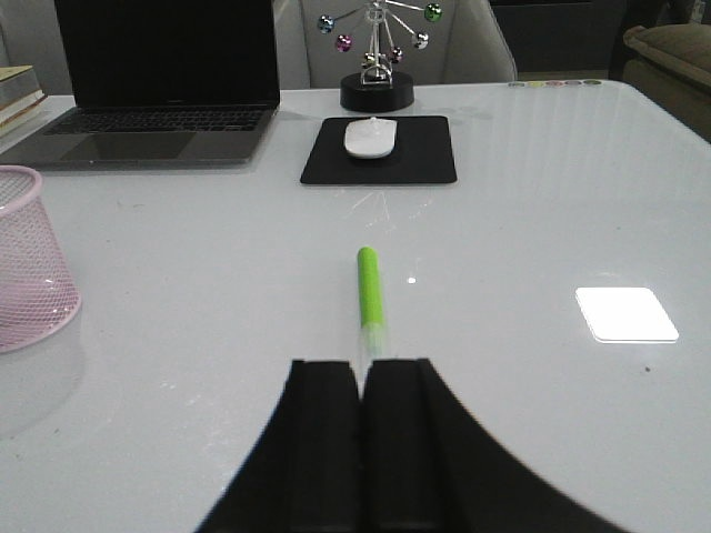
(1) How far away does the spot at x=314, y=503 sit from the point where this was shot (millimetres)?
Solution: It's roughly 77 millimetres from the lens.
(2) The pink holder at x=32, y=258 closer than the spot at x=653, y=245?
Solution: Yes
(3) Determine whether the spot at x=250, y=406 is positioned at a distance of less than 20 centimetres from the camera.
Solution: No
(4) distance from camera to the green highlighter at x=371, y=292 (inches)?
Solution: Close to 15.4 inches.
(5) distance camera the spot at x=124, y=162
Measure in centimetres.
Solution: The spot at x=124, y=162 sits about 62.4 centimetres away.
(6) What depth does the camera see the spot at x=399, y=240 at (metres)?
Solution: Maybe 0.467 metres.
